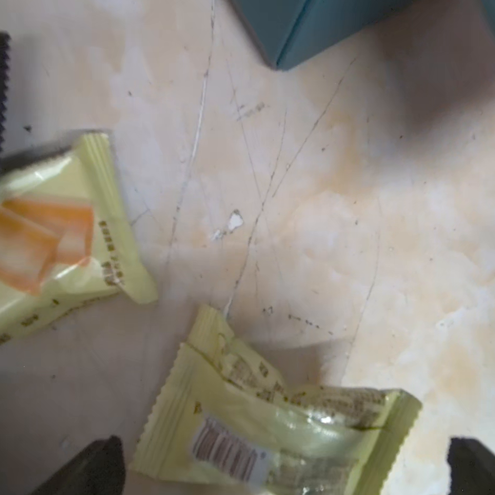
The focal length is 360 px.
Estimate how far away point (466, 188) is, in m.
0.183
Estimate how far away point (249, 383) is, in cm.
11.7
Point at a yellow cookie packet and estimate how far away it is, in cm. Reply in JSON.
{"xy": [310, 442], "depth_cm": 10.7}
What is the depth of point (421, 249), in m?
0.169
